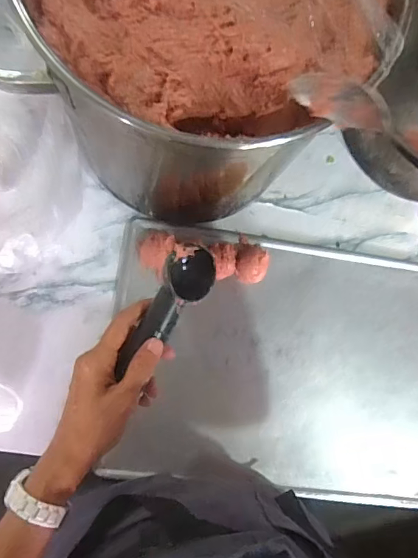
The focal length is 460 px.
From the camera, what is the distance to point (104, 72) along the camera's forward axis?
1.082 feet

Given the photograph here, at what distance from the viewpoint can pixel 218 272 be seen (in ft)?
1.957

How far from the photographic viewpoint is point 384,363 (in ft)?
2.061

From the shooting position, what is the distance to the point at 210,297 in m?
0.600

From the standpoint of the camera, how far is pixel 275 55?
33.8 centimetres

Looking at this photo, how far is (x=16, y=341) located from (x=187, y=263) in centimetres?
30.6

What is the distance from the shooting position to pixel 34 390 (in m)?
0.579

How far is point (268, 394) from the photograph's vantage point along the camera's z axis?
61.1cm

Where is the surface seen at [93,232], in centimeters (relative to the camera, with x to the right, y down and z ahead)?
(-15.0, -5.9, 60.8)

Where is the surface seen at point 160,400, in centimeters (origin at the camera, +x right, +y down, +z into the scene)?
(-6.2, 15.7, 58.8)

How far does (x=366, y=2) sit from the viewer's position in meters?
0.347

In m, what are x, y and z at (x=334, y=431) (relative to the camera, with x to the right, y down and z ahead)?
(0.170, 0.208, 0.615)

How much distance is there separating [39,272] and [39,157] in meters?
0.156

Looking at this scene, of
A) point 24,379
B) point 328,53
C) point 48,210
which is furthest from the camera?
point 24,379

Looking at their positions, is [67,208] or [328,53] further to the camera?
[67,208]

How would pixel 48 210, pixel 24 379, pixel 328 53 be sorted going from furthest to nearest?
pixel 24 379 > pixel 48 210 > pixel 328 53

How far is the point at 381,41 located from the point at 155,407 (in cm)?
46.0

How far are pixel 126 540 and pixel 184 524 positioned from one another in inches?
2.45

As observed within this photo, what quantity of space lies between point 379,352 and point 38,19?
540 mm

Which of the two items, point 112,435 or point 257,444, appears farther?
point 257,444

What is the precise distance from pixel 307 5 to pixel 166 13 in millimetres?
102

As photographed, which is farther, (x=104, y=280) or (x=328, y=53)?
(x=104, y=280)

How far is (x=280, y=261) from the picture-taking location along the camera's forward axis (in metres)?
0.619
